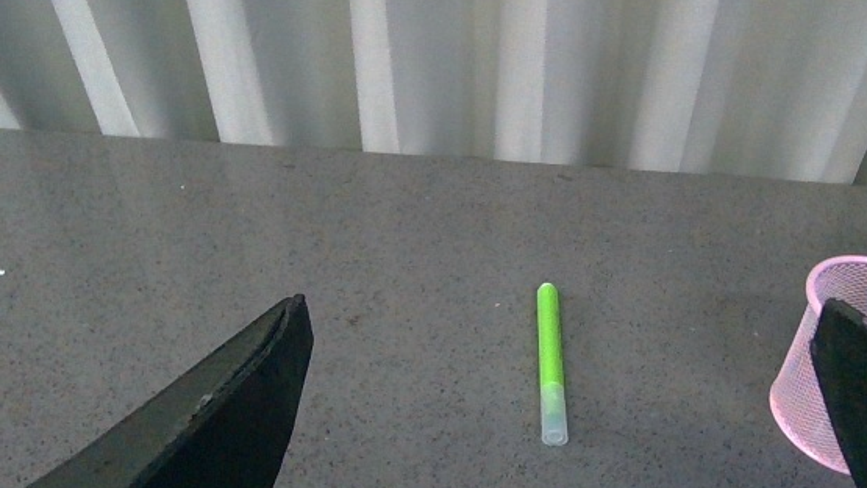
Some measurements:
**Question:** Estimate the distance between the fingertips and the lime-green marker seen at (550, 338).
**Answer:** 34.4 cm from the fingertips.

